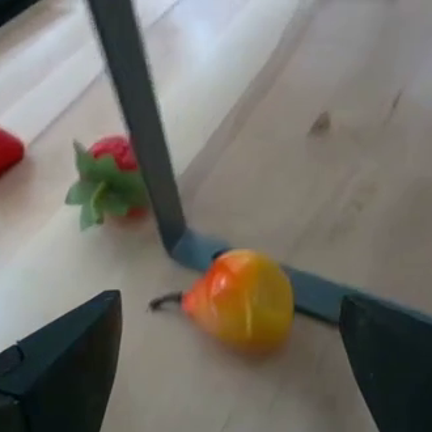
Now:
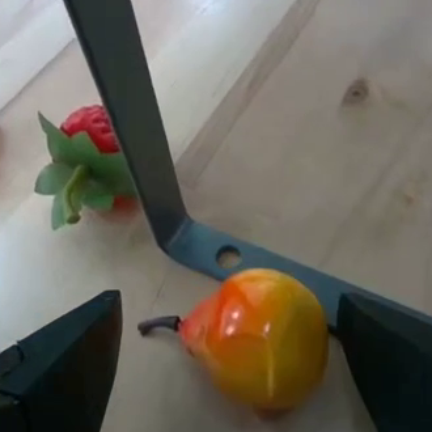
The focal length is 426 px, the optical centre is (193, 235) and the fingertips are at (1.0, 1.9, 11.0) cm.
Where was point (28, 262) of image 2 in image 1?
[59, 260]
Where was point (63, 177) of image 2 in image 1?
[89, 191]
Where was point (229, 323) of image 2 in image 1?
[217, 288]
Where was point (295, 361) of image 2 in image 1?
[266, 313]
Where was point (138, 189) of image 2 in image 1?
[149, 196]
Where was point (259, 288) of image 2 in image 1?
[239, 262]
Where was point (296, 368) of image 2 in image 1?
[267, 317]
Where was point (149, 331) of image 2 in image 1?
[158, 306]
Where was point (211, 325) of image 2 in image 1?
[204, 293]
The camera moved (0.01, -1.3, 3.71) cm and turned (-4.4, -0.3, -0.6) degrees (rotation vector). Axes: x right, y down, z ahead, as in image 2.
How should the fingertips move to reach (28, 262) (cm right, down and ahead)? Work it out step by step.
In image 1: (59, 260)
Lens distortion: small
Corrected for the turn = (59, 260) rotated by (4.4, 0.3, 0.6) degrees = (62, 226)
Parallax in y = 226 - 262 = -36 px
Pixels from centre = 226 - 235 = -9 px
Depth = (focal length * move down - pixels from centre * move ahead) / parallax = (426 * (-1.3) - (-9) * 3.71) / (-36) = (-553.8 - (-33.39)) / (-36) = -520.41 / (-36) = 14.5 cm
Right of the camera = (x - centre x) * depth / focal length = (28 - 193) * 14.5 / 426 = -5.6 cm
Down from the camera = (y - centre y) * depth / focal length = (262 - 235) * 14.5 / 426 = 0.9 cm
Offset = (right, down, depth) - fingertips = (-5.6, 0.9, 14.5) - (1.0, 1.9, 11.0) = (-6.6, -1.0, 3.5) cm
Between the fingers? no
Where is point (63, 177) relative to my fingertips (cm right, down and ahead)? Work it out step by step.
In image 1: (89, 191)
Lens distortion: small
Corrected for the turn = (89, 191) rotated by (4.4, 0.3, 0.6) degrees = (91, 157)
Parallax in x = 91 - 63 = 28 px
Pixels from centre = 91 - 193 = -102 px
Depth = (focal length * move right - pixels from centre * move ahead) / parallax = (426 * 0.01 - (-102) * 3.71) / 28 = (4.26 - (-378.42)) / 28 = 382.68 / 28 = 13.7 cm
Right of the camera = (x - centre x) * depth / focal length = (63 - 193) * 13.7 / 426 = -4.2 cm
Down from the camera = (y - centre y) * depth / focal length = (177 - 235) * 13.7 / 426 = -1.9 cm
Offset = (right, down, depth) - fingertips = (-4.2, -1.9, 13.7) - (1.0, 1.9, 11.0) = (-5.2, -3.8, 2.7) cm
Between the fingers? no
